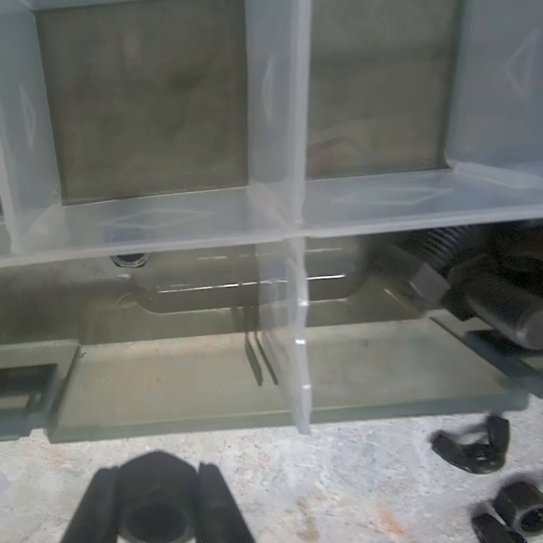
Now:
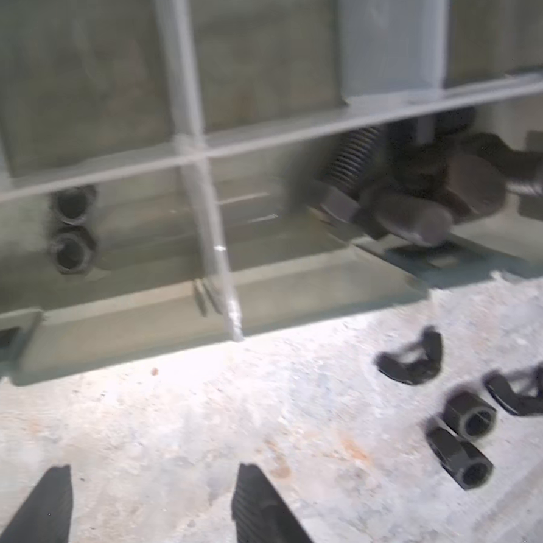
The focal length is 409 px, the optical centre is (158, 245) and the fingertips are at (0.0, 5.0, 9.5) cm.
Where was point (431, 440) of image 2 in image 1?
[476, 526]
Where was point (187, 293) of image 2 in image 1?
[237, 345]
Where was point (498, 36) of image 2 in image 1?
out of view
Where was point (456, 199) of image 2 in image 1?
out of view
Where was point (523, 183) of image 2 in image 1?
out of view
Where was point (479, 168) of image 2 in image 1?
out of view
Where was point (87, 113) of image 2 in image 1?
[155, 144]
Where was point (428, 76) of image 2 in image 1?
out of view
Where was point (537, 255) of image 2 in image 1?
out of view
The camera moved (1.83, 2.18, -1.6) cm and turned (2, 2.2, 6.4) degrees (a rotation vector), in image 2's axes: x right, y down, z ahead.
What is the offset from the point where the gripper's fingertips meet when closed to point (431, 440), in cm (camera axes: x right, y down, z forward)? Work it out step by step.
In image 1: (476, 526)
Lens distortion: small, but non-square pixels can throw off triangulation
Estimated depth ≈ 22.5 cm
Right of the camera ≈ 15.1 cm
Down from the camera ≈ 10.1 cm
From the fingertips = (right, down, depth) - fingertips = (15.1, 10.1, 22.5) - (0.0, 5.0, 9.5) = (15.1, 5.1, 13.0) cm
Between the fingers? no
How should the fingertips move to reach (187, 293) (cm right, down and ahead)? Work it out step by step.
In image 1: (237, 345)
Lens distortion: small
Corrected for the turn = (237, 345) rotated by (-2, -2.2, -6.4) degrees = (233, 351)
Disparity in y = 351 - 293 = 58 px
Pixels from centre = 351 - 245 = 106 px
Depth = (focal length × move down - pixels from centre × move ahead) / disparity = (409 × 2.18 - 106 × (-1.6)) / 58 = (891.62 - (-169.6)) / 58 = 1061.22 / 58 = 18.3 cm
Right of the camera = (x - centre x) × depth / focal length = (187 - 158) × 18.3 / 409 = 1.3 cm
Down from the camera = (y - centre y) × depth / focal length = (293 - 245) × 18.3 / 409 = 2.1 cm
From the fingertips = (right, down, depth) - fingertips = (1.3, 2.1, 18.3) - (0.0, 5.0, 9.5) = (1.3, -2.9, 8.8) cm
Between the fingers? no
